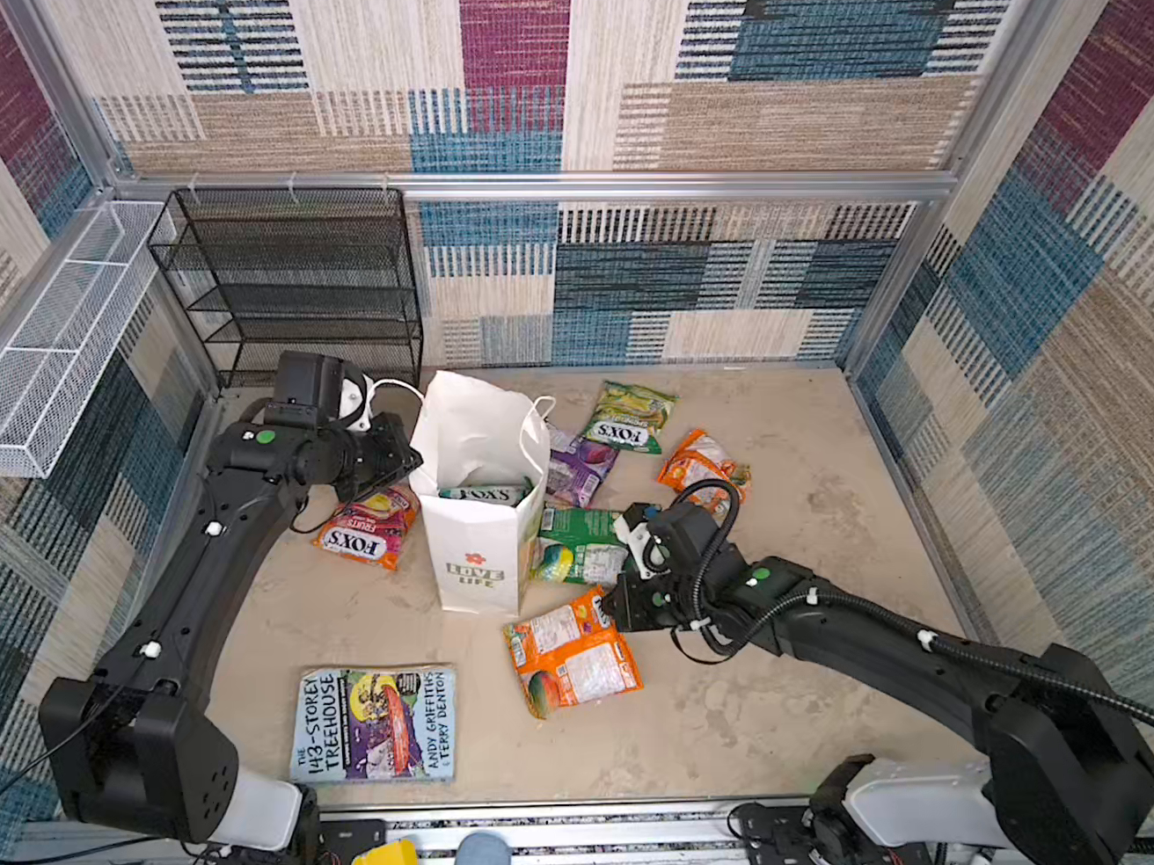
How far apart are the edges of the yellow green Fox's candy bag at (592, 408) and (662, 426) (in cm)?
12.1
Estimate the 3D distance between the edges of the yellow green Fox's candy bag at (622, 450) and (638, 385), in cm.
14.0
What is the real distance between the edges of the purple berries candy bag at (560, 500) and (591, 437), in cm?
12.3
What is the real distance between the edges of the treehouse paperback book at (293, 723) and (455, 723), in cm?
19.7
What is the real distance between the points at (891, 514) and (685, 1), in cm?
79.6
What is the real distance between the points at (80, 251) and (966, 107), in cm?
119.9
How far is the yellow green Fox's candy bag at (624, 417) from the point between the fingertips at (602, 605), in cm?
37.4
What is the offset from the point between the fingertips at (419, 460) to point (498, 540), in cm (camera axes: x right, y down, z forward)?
9.5, 9.2, -2.8
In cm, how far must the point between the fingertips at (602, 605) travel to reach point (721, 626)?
23.3
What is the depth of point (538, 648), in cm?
85.9
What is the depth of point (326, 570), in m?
0.97
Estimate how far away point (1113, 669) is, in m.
0.74
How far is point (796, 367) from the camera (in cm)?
128.7
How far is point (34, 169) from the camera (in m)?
0.81
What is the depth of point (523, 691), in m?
0.85
